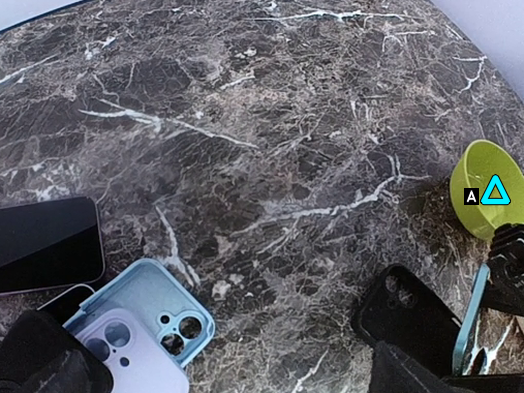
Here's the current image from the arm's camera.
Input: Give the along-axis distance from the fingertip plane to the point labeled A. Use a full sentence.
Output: For the fingertips to be even with the point labeled A, the arm must advance 235 millimeters.
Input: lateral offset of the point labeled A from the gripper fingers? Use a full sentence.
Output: The left-right offset of the point labeled A with respect to the end effector is 311 millimeters to the right.
